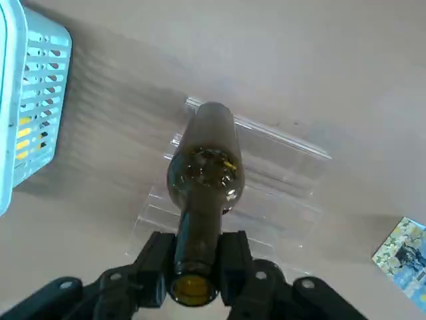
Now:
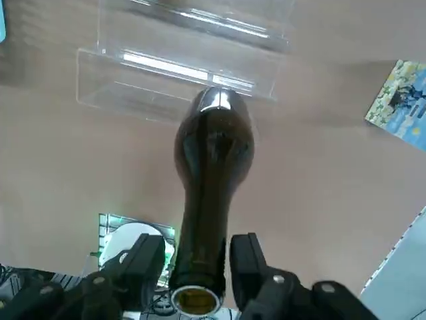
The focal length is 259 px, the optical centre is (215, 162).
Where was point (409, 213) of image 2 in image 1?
out of view
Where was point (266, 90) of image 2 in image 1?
[288, 227]
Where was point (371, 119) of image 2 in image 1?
[378, 263]
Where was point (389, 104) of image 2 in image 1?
[396, 256]
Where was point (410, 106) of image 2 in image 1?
[417, 269]
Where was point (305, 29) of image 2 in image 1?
[329, 185]
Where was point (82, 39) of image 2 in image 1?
[126, 167]
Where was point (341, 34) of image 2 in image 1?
[358, 192]
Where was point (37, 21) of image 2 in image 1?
[86, 148]
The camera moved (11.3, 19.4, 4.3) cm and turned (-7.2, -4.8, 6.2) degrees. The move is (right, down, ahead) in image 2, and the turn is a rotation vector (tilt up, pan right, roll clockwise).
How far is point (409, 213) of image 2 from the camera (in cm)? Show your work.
Same point in image 1: out of view, so can't triangulate
Depth by eye ≈ 63.1 cm
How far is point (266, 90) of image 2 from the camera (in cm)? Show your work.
Same point in image 1: (288, 227)
Lens distortion: small
Corrected for the turn = (288, 227) rotated by (7.2, 4.8, -6.2) degrees = (315, 185)
Parallax in y = 185 - 90 = 95 px
Pixels from centre = 185 - 162 = 23 px
Depth = (focal length · move down - pixels from centre · move ahead) / parallax = (259 · 19.4 - 23 · 4.3) / 95 = (5024.6 - 98.9) / 95 = 4925.7 / 95 = 51.8 cm
